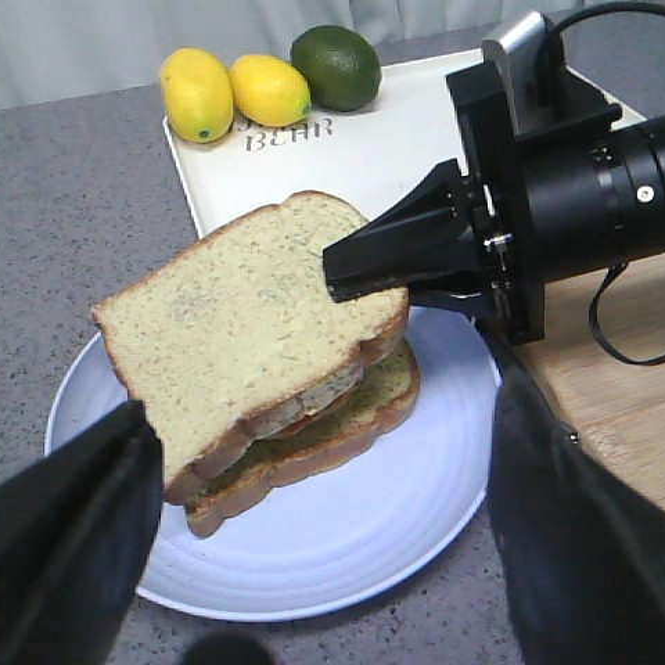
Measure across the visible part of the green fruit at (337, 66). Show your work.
Actual size ≈ 6.3 cm
Edge pixels: (308, 84), (372, 47)
Size in the image = √((372 - 308)² + (84 - 47)²) = 74 px
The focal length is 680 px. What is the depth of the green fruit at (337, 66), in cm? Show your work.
Distance = focal length · actual size / size in the image = 680 · 6.3 / 74 = 57.9 cm
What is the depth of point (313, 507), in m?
0.32
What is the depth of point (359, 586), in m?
0.28
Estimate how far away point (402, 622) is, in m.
0.29
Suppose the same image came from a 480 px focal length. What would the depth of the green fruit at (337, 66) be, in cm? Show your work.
Distance = focal length · actual size / size in the image = 480 · 6.3 / 74 = 40.9 cm
